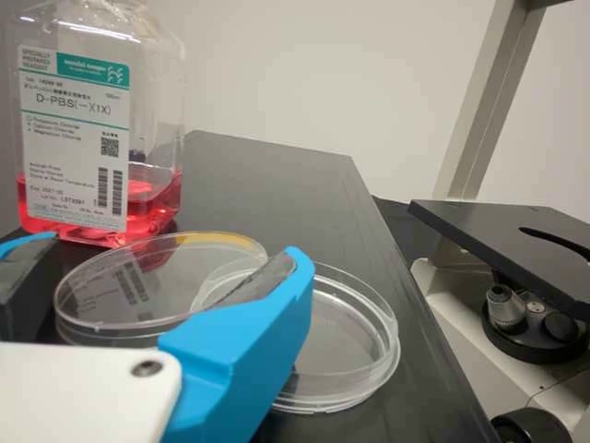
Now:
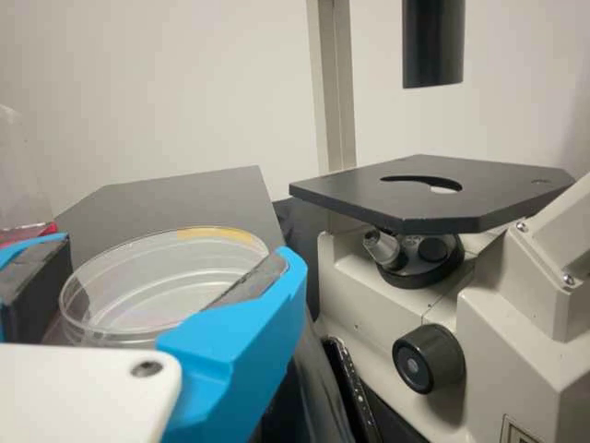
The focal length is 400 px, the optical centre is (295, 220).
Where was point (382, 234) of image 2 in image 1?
[512, 294]
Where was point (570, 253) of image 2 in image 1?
out of view
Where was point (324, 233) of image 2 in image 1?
[427, 260]
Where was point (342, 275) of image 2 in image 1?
[436, 313]
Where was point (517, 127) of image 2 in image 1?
out of view
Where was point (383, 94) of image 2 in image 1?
hidden
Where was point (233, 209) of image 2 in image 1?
[338, 205]
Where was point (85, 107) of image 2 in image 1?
[186, 39]
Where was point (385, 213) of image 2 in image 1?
[550, 284]
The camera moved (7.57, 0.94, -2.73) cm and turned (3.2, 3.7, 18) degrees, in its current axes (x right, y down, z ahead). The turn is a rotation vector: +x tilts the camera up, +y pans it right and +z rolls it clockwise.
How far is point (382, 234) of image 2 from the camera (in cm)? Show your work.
In image 1: (512, 294)
Lens distortion: small
With the camera's turn undone = (512, 294) rotated by (-3.2, -3.7, -18) degrees = (497, 249)
Parallax in x = 497 - 382 = 115 px
Pixels from centre = 497 - 295 = 202 px
Depth = (focal length · move right - pixels from centre · move ahead) / parallax = (400 · 7.57 - 202 · (-2.73)) / 115 = (3028 - (-551.46)) / 115 = 3579.46 / 115 = 31.1 cm
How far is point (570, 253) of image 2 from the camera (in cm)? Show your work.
In image 1: out of view, so can't triangulate
Depth ≈ 23.1 cm
